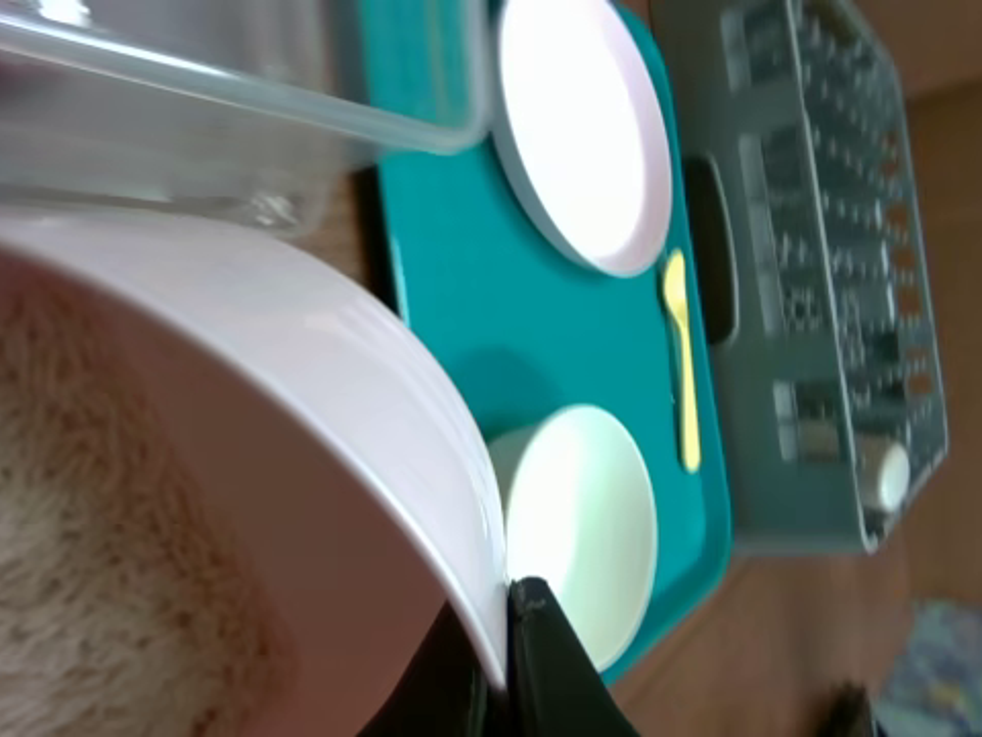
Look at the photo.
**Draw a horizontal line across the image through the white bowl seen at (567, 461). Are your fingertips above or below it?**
below

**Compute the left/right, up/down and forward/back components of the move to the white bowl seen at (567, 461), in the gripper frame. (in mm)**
right 31 mm; down 104 mm; forward 193 mm

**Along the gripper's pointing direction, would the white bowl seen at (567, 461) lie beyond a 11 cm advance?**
yes

